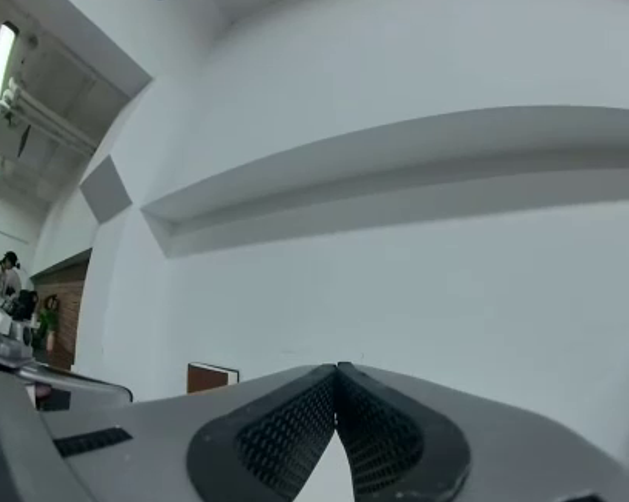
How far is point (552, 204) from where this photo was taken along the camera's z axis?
0.359 metres

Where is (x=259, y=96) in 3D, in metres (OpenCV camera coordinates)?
(-0.178, -0.480, 0.644)

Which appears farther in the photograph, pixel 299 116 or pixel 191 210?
pixel 191 210

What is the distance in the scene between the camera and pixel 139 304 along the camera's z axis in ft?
2.350

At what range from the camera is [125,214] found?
2.417ft

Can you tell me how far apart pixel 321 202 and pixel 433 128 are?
12.85 inches

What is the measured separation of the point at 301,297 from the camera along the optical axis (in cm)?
55.3

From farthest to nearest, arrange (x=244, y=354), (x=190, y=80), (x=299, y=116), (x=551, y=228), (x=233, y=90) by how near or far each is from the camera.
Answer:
(x=190, y=80) > (x=233, y=90) > (x=244, y=354) > (x=299, y=116) > (x=551, y=228)

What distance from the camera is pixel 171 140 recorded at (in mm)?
823

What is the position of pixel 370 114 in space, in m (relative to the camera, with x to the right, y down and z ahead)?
(0.113, -0.284, 0.433)

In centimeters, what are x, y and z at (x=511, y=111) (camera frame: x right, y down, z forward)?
(37.5, -27.4, 32.0)

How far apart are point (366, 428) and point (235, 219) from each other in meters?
0.728

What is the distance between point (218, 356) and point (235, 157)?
0.542 m

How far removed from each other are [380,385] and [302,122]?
558 mm

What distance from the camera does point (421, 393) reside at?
0.077 metres

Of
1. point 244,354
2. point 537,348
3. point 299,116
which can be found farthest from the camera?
point 244,354

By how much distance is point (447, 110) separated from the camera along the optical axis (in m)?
0.362

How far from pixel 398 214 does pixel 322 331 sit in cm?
31.7

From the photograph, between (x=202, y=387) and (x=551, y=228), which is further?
(x=202, y=387)

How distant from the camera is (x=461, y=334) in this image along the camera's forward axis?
15.08 inches

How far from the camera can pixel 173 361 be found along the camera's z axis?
682mm

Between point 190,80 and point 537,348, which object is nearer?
point 537,348

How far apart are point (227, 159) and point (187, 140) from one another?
322 mm
